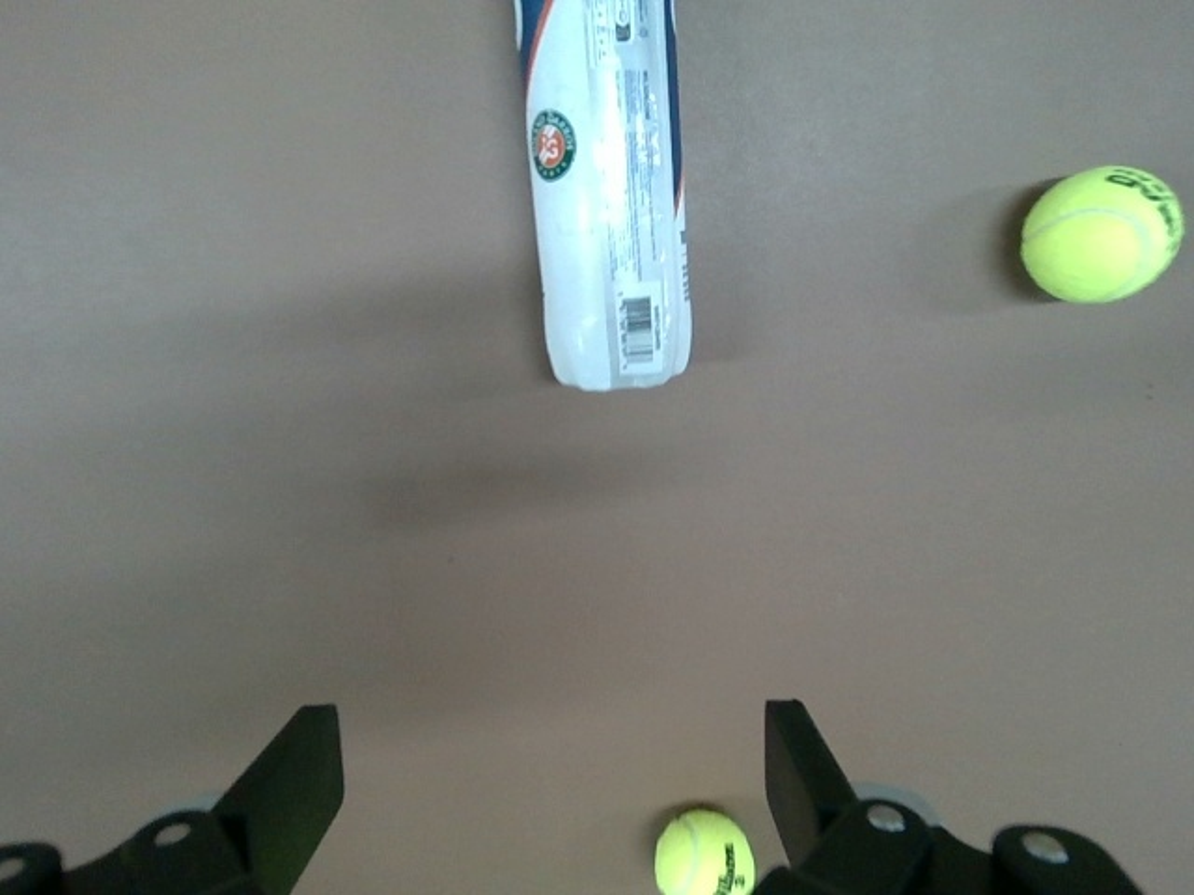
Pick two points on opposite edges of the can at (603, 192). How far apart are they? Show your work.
Real span ≈ 7.1 cm
Opposite edges: (533, 197), (683, 188)
Span in the image = √((683 - 533)² + (197 - 188)²) = 150 px
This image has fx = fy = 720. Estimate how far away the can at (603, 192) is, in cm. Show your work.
Depth = focal length × real span / span in the image = 720 × 7.1 / 150 = 34.1 cm
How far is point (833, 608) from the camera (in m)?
0.470
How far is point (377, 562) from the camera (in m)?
0.459
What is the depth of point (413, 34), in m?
0.368
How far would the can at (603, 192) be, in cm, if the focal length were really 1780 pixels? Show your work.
Depth = focal length × real span / span in the image = 1780 × 7.1 / 150 = 84.3 cm
